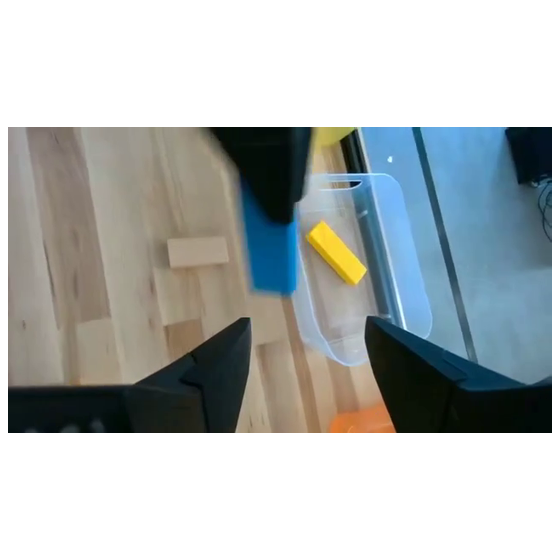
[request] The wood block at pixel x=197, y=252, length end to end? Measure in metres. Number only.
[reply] 0.062
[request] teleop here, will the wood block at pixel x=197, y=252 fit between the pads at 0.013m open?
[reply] Nope.
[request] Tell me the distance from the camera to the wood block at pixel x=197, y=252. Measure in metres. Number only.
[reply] 0.294
